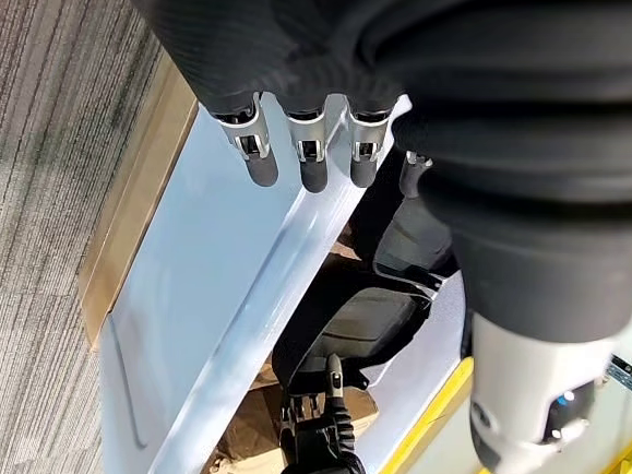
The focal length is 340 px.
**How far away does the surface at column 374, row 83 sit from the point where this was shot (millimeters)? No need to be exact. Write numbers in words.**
eighty-one millimetres

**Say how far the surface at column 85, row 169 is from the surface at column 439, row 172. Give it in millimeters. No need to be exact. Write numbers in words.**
seven hundred forty-eight millimetres

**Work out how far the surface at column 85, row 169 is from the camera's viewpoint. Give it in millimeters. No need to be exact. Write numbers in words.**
six hundred fifty-six millimetres

